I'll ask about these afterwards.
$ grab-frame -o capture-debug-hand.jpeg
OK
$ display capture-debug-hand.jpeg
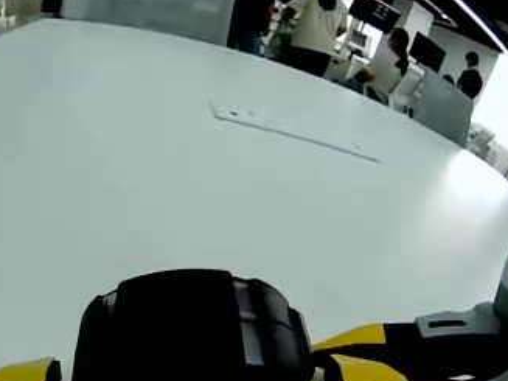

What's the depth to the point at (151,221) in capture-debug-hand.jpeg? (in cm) 23.1
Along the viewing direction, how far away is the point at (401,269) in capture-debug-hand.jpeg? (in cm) 30.1
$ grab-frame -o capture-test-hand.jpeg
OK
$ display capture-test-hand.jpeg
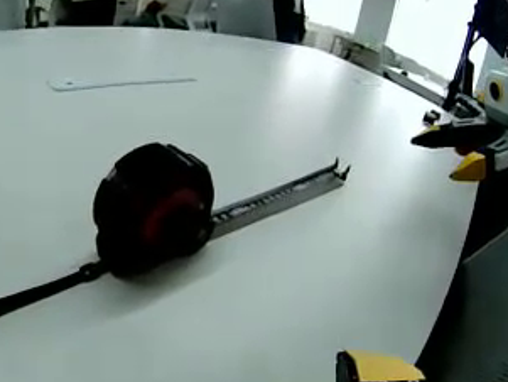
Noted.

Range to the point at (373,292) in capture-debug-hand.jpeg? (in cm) 25.7
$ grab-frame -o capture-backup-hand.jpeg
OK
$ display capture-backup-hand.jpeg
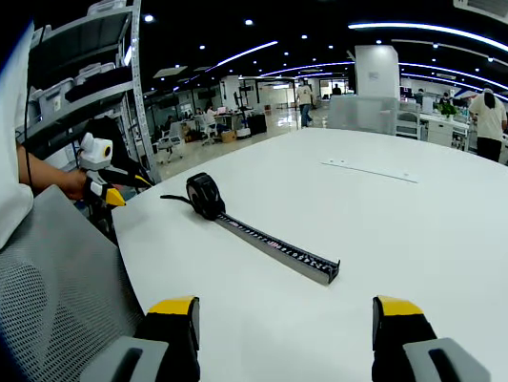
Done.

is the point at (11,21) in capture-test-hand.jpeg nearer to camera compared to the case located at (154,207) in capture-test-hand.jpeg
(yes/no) No
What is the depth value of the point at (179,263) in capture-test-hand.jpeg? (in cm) 26.5
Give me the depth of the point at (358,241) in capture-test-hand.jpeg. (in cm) 36.7
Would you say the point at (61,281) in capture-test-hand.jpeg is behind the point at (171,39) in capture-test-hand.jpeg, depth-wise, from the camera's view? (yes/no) No
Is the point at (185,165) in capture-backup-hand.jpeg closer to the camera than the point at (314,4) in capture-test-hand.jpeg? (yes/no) Yes
